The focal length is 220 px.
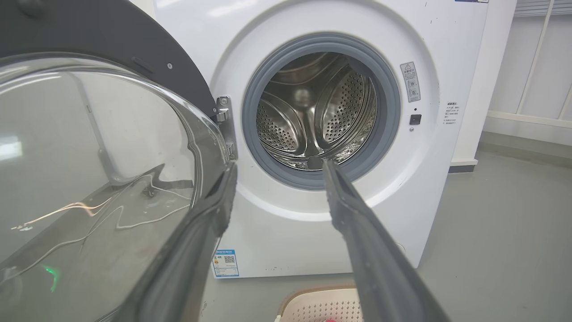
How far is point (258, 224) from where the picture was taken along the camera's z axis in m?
0.562

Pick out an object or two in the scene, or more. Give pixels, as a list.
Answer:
- door [89,170]

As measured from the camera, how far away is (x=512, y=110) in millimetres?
1455

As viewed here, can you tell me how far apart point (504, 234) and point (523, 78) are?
1269 millimetres

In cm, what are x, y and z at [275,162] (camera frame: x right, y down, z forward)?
(-2.1, 1.7, 53.4)

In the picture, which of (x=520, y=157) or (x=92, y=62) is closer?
(x=92, y=62)

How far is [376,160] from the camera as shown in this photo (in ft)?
1.690

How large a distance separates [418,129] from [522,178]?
113.6cm

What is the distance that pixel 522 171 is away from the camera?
1.140 metres

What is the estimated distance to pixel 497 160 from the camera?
128.0cm

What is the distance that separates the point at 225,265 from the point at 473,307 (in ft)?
2.260

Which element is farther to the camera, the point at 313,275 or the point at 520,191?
the point at 520,191

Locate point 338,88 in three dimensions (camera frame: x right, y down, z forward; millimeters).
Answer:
(208, -252, 825)

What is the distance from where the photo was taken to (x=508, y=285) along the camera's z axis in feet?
1.955

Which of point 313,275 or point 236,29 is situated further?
point 313,275

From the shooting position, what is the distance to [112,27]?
0.233m

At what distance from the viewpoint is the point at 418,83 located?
1.464 ft

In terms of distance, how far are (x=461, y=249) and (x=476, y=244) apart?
0.064 meters
